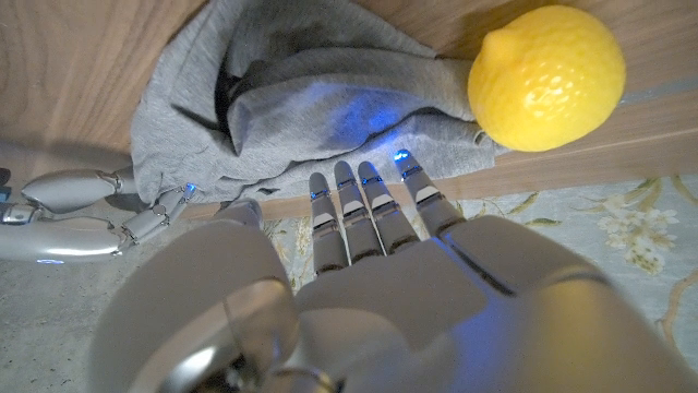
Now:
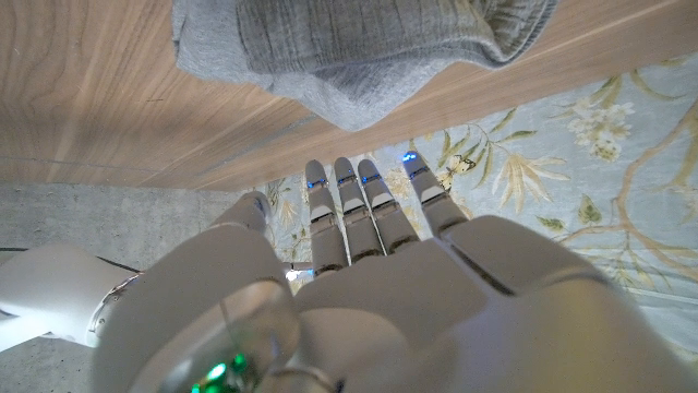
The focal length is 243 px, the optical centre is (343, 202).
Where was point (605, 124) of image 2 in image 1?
[644, 229]
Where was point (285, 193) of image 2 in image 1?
[280, 236]
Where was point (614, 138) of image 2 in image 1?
[655, 247]
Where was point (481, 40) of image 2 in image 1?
moved
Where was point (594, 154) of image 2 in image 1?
[631, 261]
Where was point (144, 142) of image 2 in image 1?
hidden
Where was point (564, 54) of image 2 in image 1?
[604, 153]
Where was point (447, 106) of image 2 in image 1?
[464, 183]
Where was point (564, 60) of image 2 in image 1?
[602, 159]
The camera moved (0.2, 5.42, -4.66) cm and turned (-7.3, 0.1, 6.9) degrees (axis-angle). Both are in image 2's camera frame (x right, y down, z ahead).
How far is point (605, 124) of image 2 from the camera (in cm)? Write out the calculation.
In image 1: (644, 229)
Lens distortion: small, but non-square pixels can throw off triangulation
Depth ≈ 38.5 cm
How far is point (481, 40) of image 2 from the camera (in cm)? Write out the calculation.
In image 1: it moved, so can't triangulate
Depth ≈ 15.5 cm
